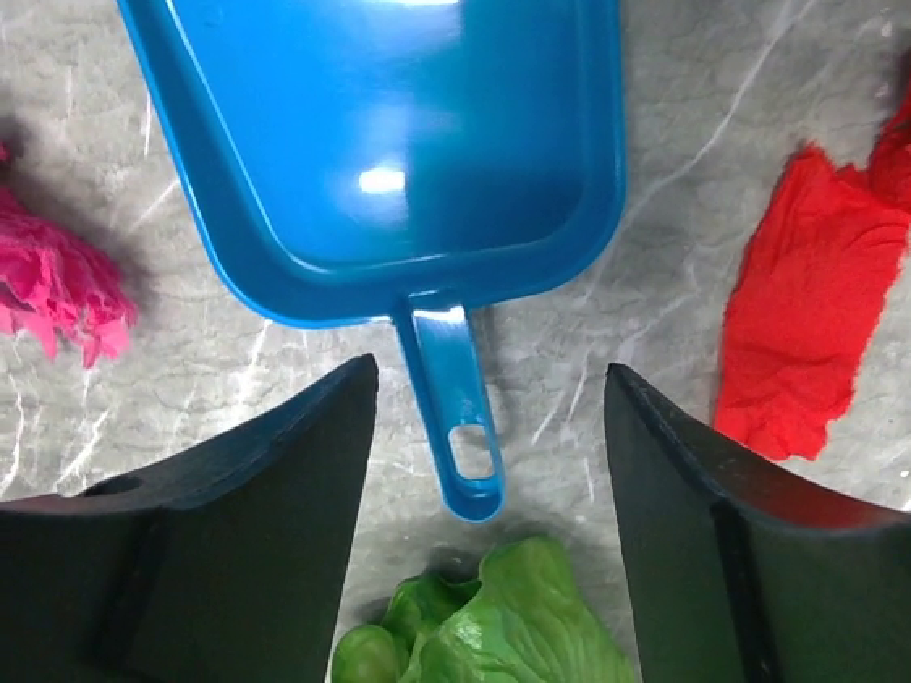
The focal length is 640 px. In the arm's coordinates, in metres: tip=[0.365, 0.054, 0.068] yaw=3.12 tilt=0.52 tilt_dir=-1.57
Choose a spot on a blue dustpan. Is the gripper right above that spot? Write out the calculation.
Blue dustpan: at (389, 117)
Going straight down, the gripper lands at: (501, 292)
Gap right in the picture ≈ -0.031 m
Gap up in the picture ≈ 0.054 m
Picture right, in the arm's axes = (cos(yaw), sin(yaw)) = (cos(3.12), sin(3.12)) = (-1.000, 0.022)
Picture up, in the arm's axes = (-sin(yaw), cos(yaw)) = (-0.022, -1.000)
Move = gap right × picture right + gap up × picture up = -0.031 × (-1.000, 0.022) + 0.054 × (-0.022, -1.000) = (0.030, -0.055) m
Goal = tip + move = (0.365, 0.054) + (0.030, -0.055) = (0.395, -0.001) m
Length of the move = √(0.030² + (-0.055)²) = 0.063 m
Lined up (within 0.02 m)? 0.063 ≥ 0.02, so no
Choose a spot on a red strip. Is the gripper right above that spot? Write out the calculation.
Red strip: at (809, 311)
Going straight down, the gripper lands at: (501, 292)
Gap right in the picture ≈ 0.097 m
Gap up in the picture ≈ -0.003 m
Picture right, in the arm's axes = (cos(yaw), sin(yaw)) = (cos(3.12), sin(3.12)) = (-1.000, 0.022)
Picture up, in the arm's axes = (-sin(yaw), cos(yaw)) = (-0.022, -1.000)
Move = gap right × picture right + gap up × picture up = 0.097 × (-1.000, 0.022) + (-0.003) × (-0.022, -1.000) = (-0.097, 0.005) m
Goal = tip + move = (0.365, 0.054) + (-0.097, 0.005) = (0.268, 0.059) m
Length of the move = √((-0.097)² + 0.005²) = 0.097 m
Lined up (within 0.02 m)? 0.097 ≥ 0.02, so no
